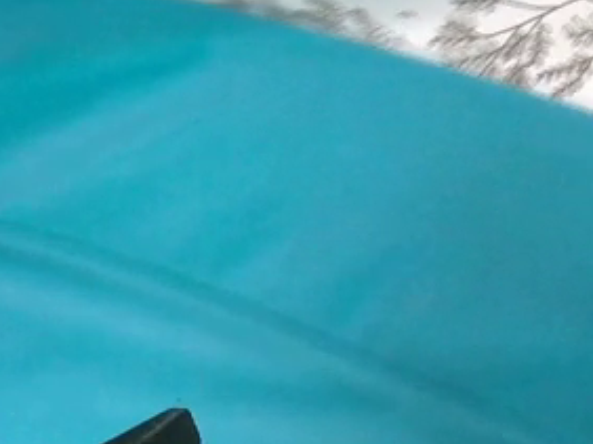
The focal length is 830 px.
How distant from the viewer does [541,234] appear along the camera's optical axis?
0.250 meters

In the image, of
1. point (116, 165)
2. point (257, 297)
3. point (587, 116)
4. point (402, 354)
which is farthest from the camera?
point (116, 165)

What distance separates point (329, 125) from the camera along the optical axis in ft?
0.917

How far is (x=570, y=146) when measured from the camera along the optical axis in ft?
0.810

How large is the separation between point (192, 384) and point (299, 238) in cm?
6.7

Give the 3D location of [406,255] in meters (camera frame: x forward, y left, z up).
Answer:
(0.268, -0.036, -0.011)

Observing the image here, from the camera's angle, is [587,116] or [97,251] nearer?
[587,116]

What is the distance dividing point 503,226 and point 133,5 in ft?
0.498

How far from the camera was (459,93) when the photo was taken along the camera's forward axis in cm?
26.3

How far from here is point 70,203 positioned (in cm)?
31.9

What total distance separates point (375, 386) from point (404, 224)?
0.055m

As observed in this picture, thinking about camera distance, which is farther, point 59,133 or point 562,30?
point 59,133

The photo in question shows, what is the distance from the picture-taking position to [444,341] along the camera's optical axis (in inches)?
10.32

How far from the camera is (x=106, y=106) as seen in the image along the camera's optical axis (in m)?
0.315

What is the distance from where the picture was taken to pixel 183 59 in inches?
11.88

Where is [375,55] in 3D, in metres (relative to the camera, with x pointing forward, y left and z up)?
(0.274, -0.026, 0.053)

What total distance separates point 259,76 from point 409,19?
5.3 centimetres

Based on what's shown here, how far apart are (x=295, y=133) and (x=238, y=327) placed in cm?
6.9

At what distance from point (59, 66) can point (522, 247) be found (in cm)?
18.0

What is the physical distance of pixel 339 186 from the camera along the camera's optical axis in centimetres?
27.8

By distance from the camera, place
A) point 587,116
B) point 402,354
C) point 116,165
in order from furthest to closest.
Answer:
point 116,165
point 402,354
point 587,116

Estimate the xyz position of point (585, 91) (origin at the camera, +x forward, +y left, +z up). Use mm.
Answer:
(247, -88, 40)

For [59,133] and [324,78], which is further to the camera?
[59,133]
